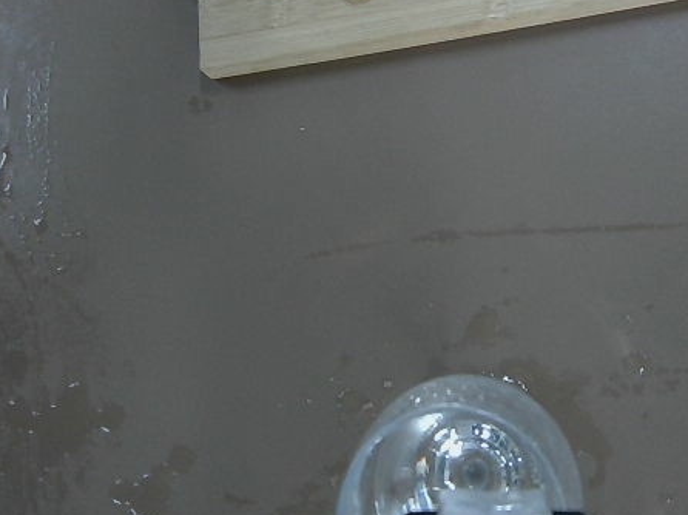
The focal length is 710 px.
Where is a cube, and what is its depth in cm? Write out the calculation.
Location: (491, 514)
Edges: (437, 511), (551, 511)
Span in pixels = 551 - 437 = 114 px
Physical span ≈ 2.4 cm
Depth = focal length * physical span / span in pixels = 710 * 2.4 / 114 = 14.9 cm
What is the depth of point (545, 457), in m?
0.20
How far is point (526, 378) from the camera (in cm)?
37.9
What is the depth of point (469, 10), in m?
0.43
